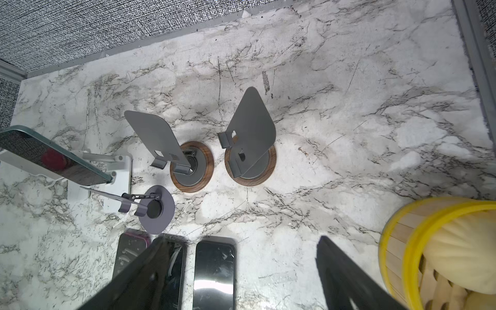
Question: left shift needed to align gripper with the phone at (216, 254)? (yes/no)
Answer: yes

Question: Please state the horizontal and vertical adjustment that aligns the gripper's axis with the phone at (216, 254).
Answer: It's 45 mm to the left and 188 mm down.

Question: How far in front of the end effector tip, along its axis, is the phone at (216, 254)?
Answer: The phone at (216, 254): 125 mm.

